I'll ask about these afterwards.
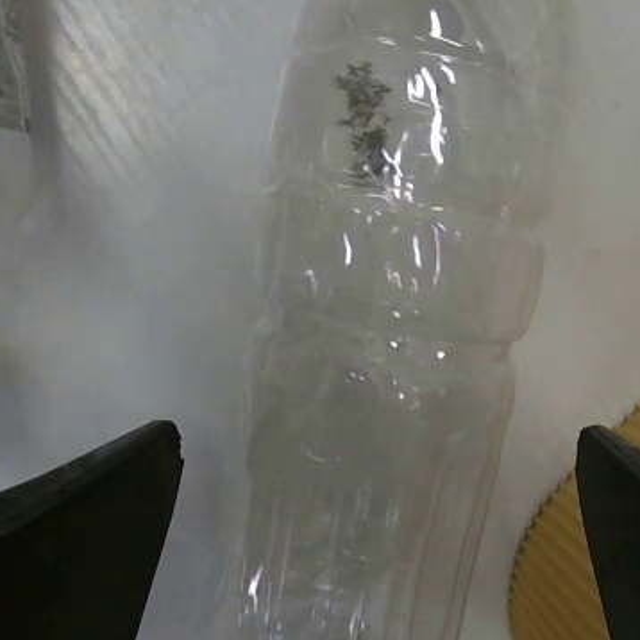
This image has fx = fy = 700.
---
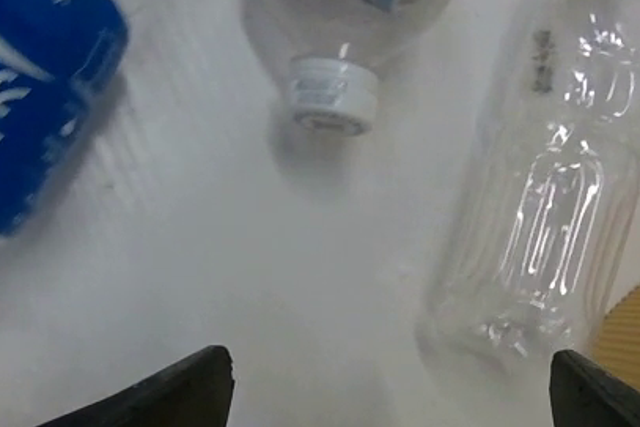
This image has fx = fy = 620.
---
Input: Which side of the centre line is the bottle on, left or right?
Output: Right
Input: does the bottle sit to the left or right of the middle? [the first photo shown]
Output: Right
